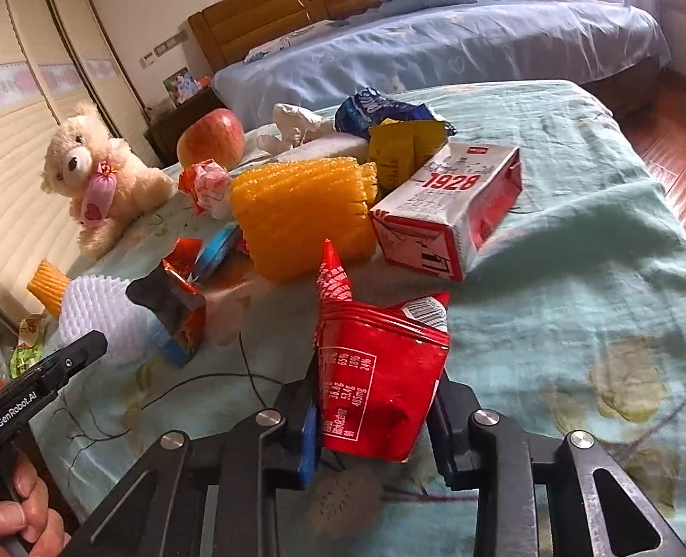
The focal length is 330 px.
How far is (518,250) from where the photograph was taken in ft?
0.47

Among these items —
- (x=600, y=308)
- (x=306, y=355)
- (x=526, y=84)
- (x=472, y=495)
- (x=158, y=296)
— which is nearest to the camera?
(x=472, y=495)

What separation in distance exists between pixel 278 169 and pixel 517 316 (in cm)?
13.4

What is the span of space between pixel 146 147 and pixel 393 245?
217.8cm

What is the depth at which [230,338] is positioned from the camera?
0.18 m

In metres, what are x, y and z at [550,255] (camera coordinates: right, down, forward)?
(0.102, -0.011, 0.138)

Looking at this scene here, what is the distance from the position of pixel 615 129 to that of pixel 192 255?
14.07 inches

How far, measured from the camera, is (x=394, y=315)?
93 millimetres

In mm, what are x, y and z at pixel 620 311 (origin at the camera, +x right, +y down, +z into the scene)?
(123, 16, 106)

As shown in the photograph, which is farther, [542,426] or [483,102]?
[483,102]

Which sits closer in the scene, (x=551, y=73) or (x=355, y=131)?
(x=355, y=131)

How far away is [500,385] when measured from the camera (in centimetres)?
11.2

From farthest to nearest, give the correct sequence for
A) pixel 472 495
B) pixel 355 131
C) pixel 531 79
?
pixel 531 79 → pixel 355 131 → pixel 472 495

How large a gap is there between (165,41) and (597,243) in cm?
270.0

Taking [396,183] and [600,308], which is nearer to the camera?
[600,308]

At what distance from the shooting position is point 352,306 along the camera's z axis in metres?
0.10

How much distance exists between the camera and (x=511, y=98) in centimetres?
26.0

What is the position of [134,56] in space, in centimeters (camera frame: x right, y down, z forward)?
(-157.9, -158.2, 160.4)

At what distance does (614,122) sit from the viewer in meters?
0.20

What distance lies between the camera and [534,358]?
113mm

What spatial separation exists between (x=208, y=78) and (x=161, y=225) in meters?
2.15

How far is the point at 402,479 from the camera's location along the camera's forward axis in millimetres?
103

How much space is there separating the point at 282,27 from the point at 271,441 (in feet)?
8.62
